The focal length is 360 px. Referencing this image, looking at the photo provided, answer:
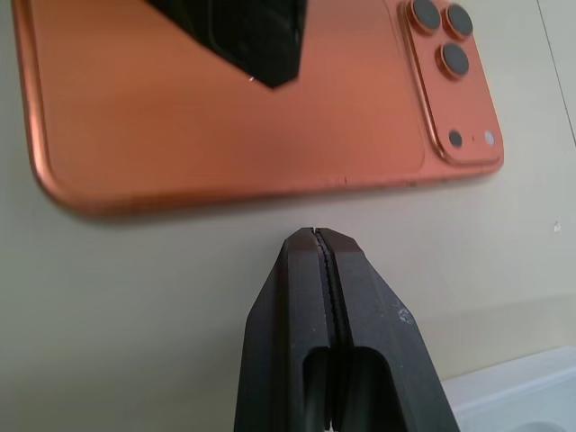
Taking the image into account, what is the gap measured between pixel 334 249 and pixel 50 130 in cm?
7.3

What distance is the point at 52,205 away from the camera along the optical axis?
0.281 feet

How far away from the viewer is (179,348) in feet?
0.30

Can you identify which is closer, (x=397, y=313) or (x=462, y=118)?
(x=397, y=313)

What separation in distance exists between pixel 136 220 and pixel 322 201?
2.15 inches

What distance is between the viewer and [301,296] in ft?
0.21

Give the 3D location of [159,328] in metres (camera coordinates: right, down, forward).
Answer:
(-0.032, 0.029, 0.090)

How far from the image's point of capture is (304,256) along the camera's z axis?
74mm

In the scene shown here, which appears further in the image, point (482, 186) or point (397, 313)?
point (482, 186)

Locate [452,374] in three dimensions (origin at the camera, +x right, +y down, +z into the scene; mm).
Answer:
(59, 55, 122)

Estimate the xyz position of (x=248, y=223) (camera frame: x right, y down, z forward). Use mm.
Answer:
(-10, 2, 103)

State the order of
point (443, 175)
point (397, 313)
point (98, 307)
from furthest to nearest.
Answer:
point (443, 175) → point (98, 307) → point (397, 313)

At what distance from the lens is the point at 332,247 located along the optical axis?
0.255ft

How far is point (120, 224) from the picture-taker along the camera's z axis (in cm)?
9.2

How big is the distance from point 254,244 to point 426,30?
0.11 meters

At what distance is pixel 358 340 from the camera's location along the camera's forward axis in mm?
57

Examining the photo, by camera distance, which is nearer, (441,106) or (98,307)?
(98,307)

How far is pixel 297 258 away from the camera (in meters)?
0.07

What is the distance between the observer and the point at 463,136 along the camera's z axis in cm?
14.2

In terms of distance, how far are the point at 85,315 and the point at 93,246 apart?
17 mm

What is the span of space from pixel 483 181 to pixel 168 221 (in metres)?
0.13

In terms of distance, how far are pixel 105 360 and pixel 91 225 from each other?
0.03 m

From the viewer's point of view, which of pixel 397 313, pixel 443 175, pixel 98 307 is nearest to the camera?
pixel 397 313
